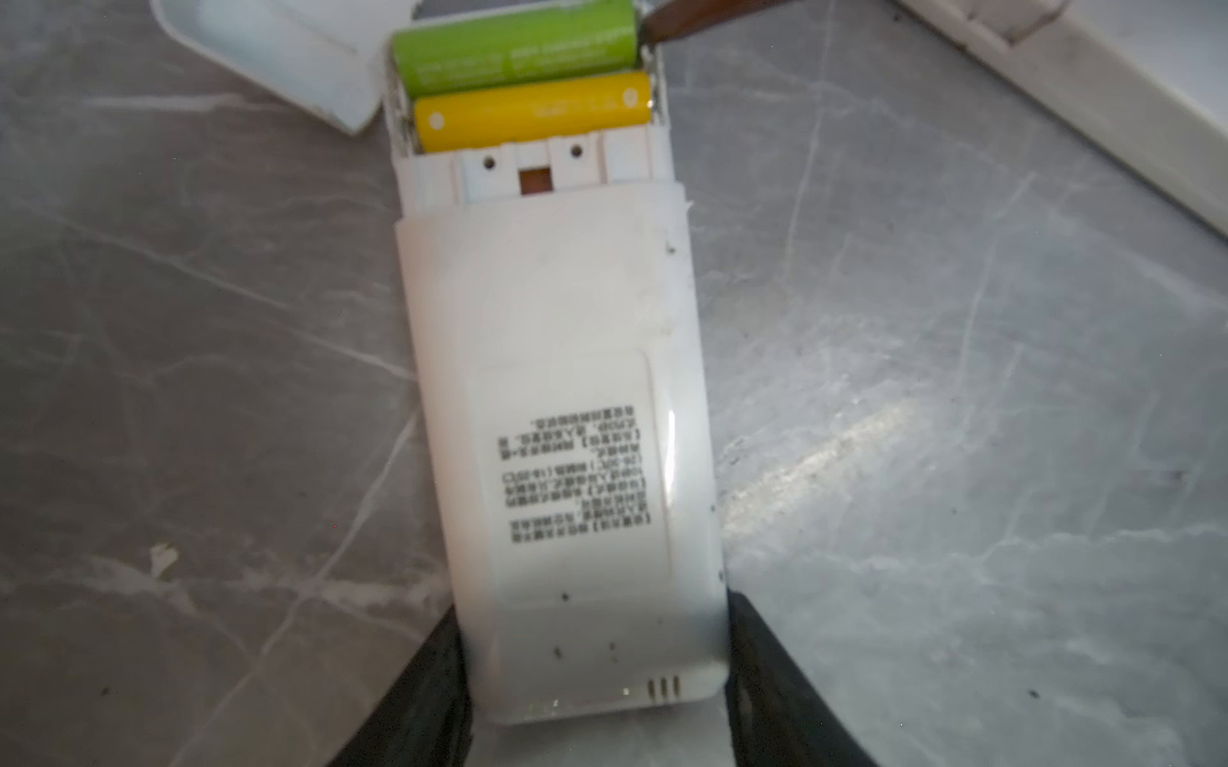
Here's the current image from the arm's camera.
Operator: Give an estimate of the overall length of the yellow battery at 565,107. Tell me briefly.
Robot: It's about 4.2 cm long.
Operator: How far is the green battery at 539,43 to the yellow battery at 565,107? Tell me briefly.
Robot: About 1.1 cm.
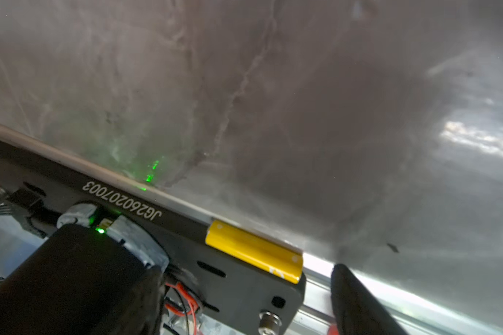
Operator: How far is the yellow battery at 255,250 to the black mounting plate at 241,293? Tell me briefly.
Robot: About 3.9 cm.
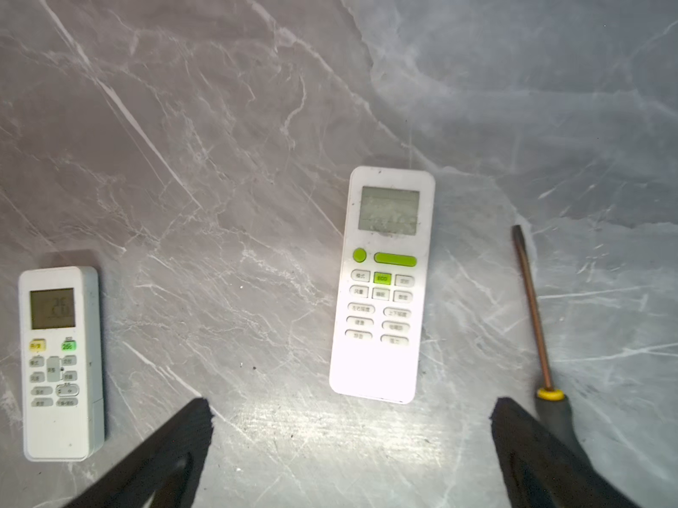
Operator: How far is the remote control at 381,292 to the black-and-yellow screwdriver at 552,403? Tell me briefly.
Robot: About 11.7 cm.
